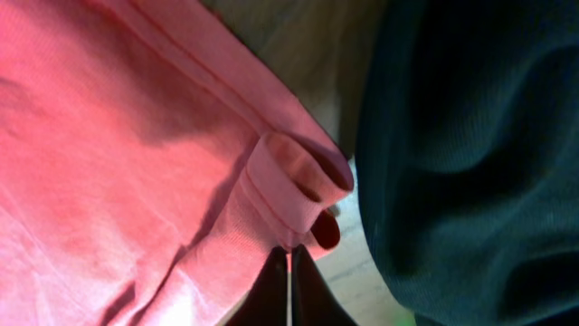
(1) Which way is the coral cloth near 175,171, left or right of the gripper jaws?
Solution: Left
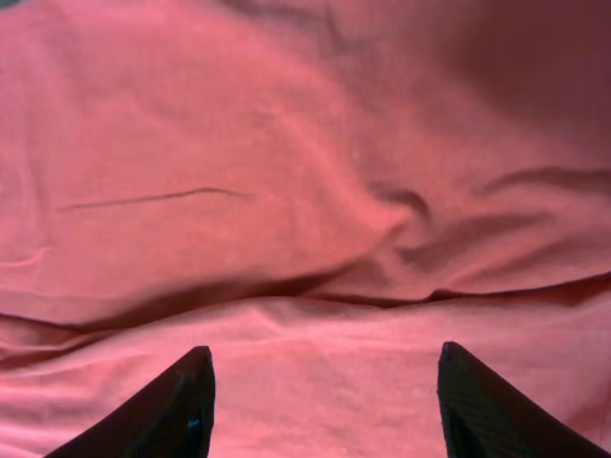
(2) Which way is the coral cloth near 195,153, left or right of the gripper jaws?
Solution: Left
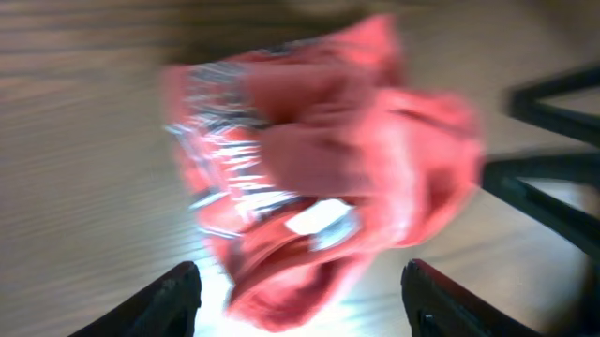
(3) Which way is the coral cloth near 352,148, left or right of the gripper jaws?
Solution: Right
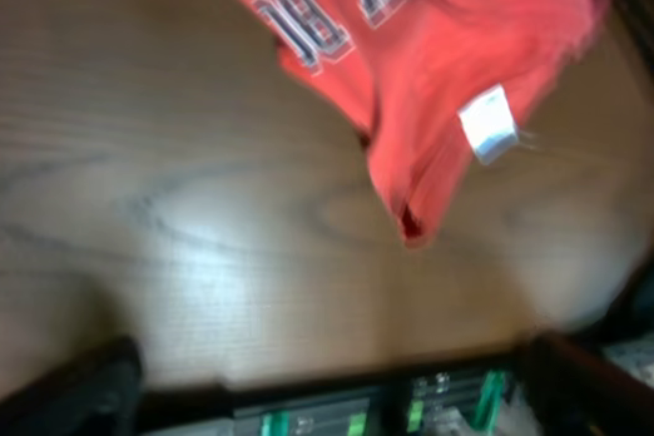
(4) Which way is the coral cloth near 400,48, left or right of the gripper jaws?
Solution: Right
